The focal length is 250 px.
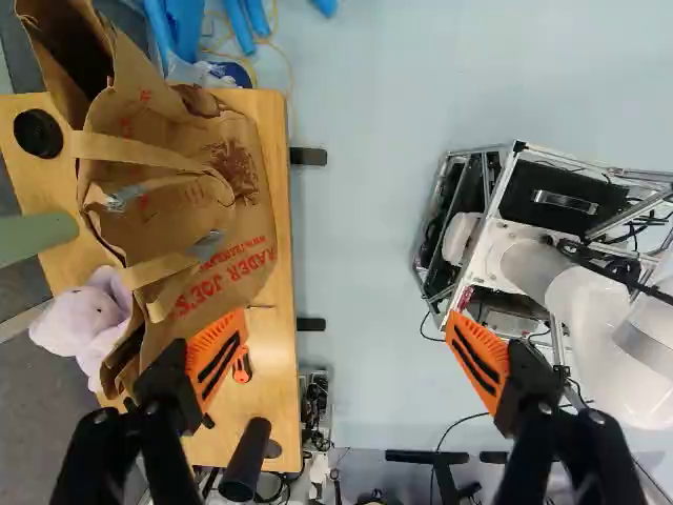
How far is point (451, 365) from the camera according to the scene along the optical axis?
4.968 ft

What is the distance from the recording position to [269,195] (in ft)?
1.612

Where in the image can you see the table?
[279, 158]

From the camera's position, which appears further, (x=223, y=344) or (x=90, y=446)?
(x=223, y=344)

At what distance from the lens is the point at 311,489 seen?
1.110m

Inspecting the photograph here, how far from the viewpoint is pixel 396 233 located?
49.51 inches

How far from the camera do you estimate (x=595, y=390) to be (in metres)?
0.369

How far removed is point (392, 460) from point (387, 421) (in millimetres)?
333

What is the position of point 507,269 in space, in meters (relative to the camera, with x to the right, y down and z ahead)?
(0.414, 0.022, 0.643)

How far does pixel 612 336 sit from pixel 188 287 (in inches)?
25.04

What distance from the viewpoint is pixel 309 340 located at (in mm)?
1496

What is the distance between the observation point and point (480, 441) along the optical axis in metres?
1.722

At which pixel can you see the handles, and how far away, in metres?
(147, 154), 0.237 metres

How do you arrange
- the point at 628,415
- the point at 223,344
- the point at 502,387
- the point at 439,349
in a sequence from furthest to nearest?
the point at 439,349
the point at 628,415
the point at 223,344
the point at 502,387

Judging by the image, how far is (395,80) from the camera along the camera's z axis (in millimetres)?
1042

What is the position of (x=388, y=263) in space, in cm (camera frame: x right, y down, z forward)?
(22.2, 1.1, 131.2)

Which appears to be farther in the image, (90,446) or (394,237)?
(394,237)

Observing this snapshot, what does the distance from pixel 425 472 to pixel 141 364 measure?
7.661ft

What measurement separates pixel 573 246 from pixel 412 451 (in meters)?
1.808

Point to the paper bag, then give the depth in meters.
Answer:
(195,200), 0.368 meters
